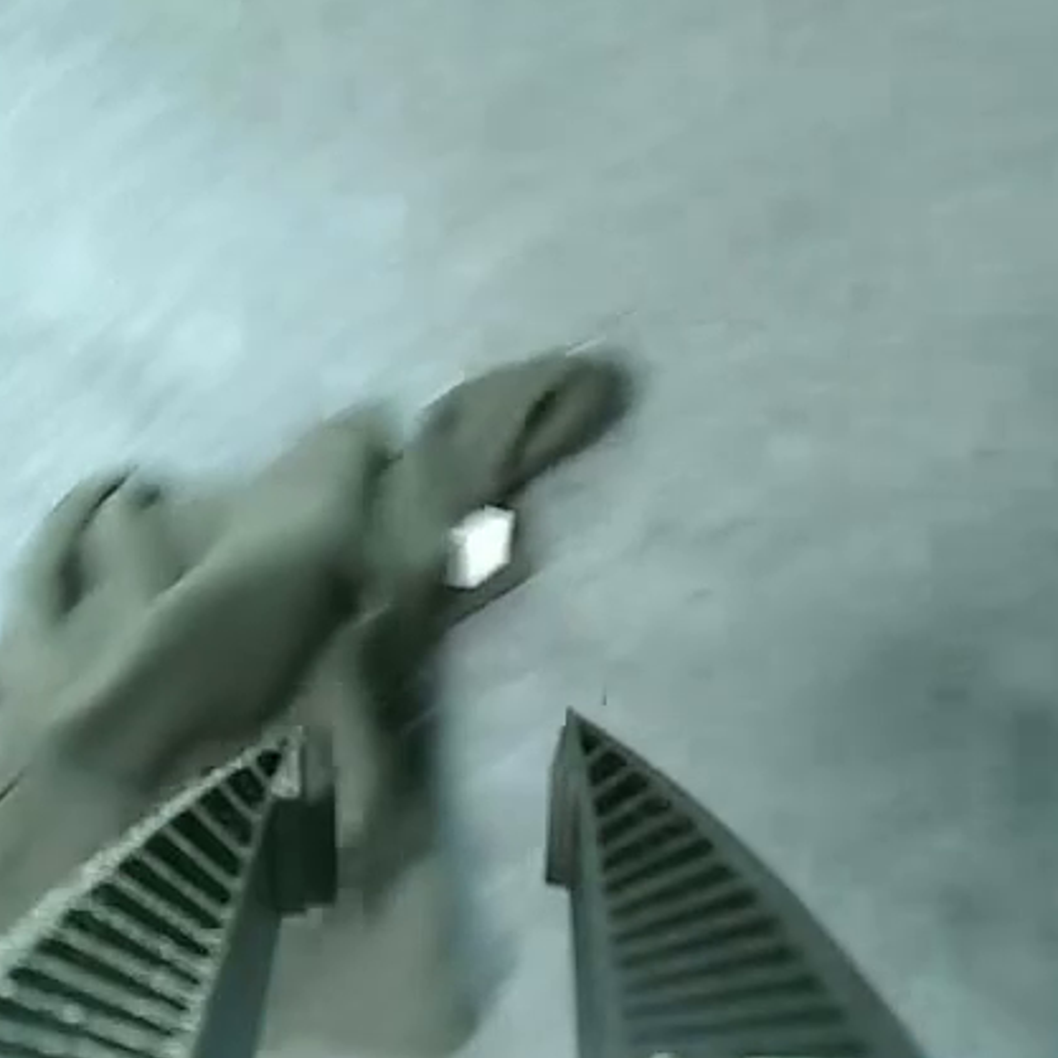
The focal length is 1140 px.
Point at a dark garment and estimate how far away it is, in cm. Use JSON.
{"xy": [181, 625], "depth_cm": 24.4}
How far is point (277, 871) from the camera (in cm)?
11.6
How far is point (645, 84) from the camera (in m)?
0.338
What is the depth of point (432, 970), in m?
0.266
